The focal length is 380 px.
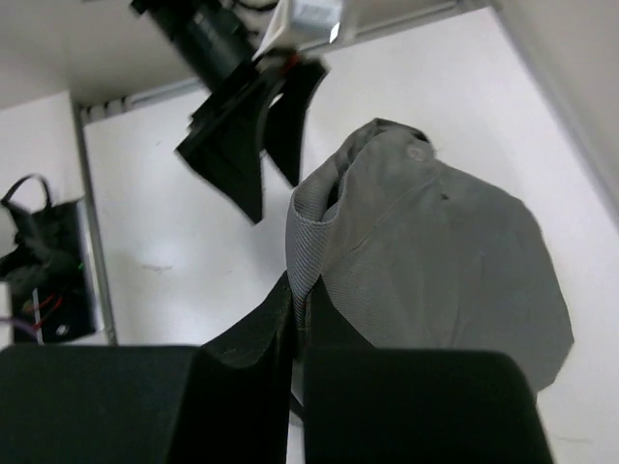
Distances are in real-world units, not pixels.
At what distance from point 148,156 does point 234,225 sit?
18.2cm

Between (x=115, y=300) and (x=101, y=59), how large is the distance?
0.363 meters

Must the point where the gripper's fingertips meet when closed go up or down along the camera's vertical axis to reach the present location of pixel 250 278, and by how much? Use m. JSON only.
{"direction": "down", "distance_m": 0.049}

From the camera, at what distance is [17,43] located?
0.509 meters

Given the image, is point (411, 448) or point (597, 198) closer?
point (411, 448)

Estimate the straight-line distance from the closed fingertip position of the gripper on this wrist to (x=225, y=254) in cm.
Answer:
40.5

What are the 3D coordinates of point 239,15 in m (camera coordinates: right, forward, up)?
(-0.064, 0.305, 0.173)

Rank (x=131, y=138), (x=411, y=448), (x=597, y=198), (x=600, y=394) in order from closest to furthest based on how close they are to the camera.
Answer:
1. (x=411, y=448)
2. (x=600, y=394)
3. (x=597, y=198)
4. (x=131, y=138)

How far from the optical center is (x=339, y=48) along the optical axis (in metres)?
0.627

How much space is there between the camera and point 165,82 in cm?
64.9

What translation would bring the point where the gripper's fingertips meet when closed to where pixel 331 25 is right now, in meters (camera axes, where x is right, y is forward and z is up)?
(0.015, 0.105, 0.157)

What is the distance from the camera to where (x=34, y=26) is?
494 mm

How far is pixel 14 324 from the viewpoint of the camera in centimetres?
51.3

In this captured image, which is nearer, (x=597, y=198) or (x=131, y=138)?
(x=597, y=198)

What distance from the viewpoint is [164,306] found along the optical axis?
1.699 feet

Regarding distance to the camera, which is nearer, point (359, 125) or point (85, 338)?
point (85, 338)

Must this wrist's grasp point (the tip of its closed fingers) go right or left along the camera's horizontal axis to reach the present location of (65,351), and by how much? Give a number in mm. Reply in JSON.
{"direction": "left", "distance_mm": 17}

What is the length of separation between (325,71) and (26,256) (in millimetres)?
382

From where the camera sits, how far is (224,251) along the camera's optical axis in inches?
21.10

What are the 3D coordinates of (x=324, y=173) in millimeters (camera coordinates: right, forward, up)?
(3, 160, 23)

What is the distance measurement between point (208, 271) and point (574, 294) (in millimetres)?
496

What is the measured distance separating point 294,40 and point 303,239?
0.214 m

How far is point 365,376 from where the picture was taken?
0.106 feet

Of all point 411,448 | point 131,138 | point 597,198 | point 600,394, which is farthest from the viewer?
point 131,138

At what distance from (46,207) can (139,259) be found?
0.164 m

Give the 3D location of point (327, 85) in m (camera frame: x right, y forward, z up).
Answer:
(0.015, 0.607, 0.230)

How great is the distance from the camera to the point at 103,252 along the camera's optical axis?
543 mm
